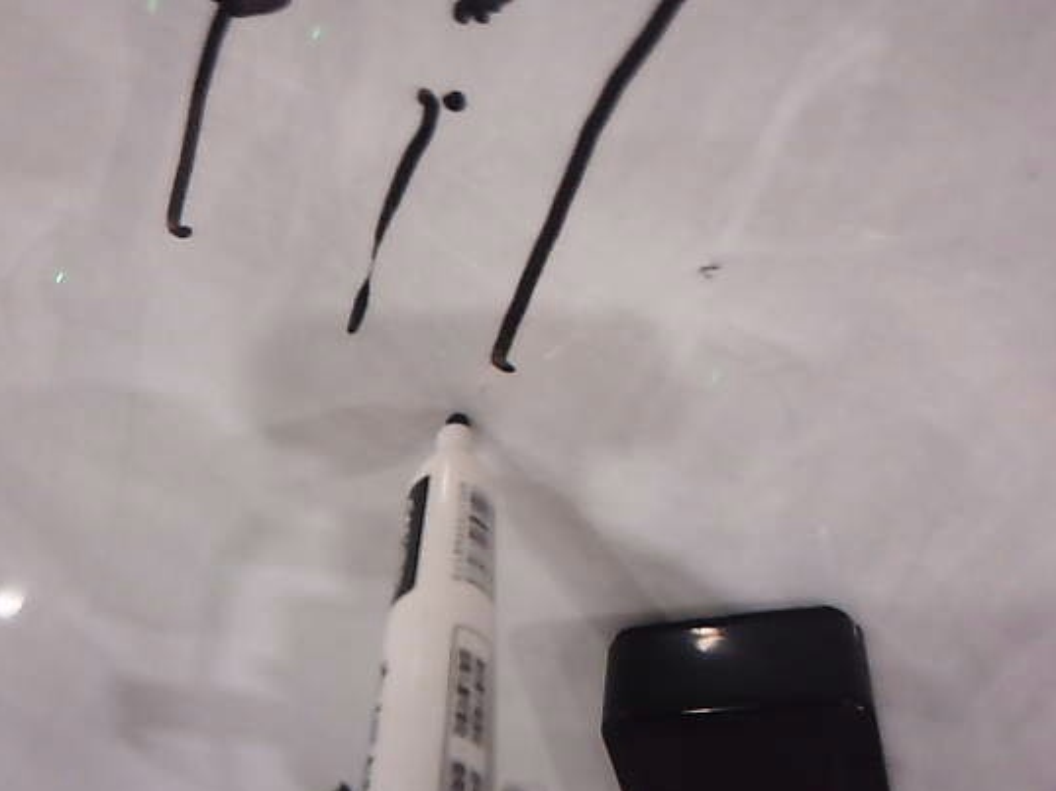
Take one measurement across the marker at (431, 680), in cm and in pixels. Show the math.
Actual size ≈ 1.4 cm
Opposite edges: (382, 676), (493, 687)
Apparent size = √((493 - 382)² + (687 - 676)²) = 112 px
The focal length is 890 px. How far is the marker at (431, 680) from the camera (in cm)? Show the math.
Distance from the camera = focal length · actual size / apparent size = 890 · 1.4 / 112 = 11.1 cm
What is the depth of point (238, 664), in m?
0.220
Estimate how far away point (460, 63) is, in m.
0.140
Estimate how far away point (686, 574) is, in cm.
17.7
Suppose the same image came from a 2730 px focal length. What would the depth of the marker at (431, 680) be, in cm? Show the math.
Distance from the camera = focal length · actual size / apparent size = 2730 · 1.4 / 112 = 34.1 cm
